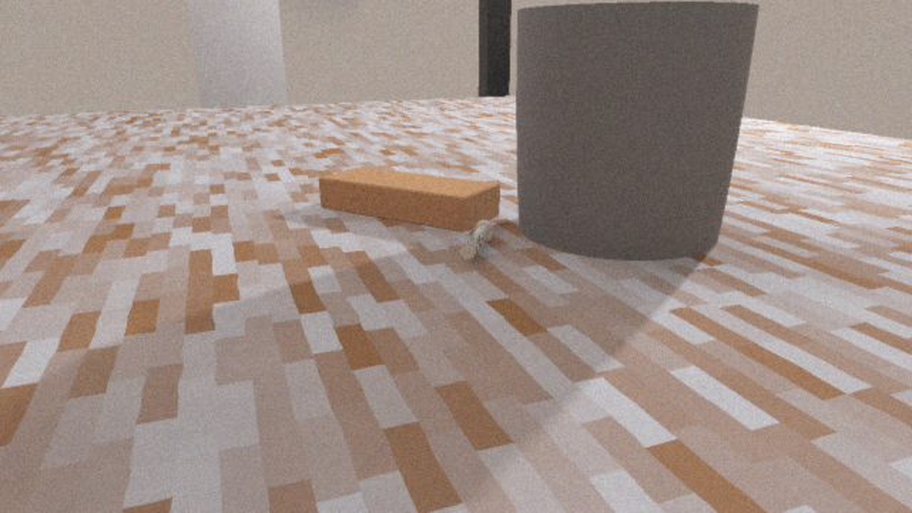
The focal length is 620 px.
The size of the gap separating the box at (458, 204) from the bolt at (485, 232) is 1.1 centimetres.
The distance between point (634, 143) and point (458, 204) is 8.9 centimetres.
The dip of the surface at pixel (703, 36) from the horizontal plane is 90°.
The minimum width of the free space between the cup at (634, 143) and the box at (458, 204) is 1.3 centimetres.
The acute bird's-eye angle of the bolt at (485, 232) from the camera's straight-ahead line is 15°.
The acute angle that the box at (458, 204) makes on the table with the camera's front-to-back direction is 58°.
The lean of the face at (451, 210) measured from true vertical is 0°.
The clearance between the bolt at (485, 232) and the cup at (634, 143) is 1.5 centimetres.
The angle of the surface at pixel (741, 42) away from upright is 1°.
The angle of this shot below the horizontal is 19°.
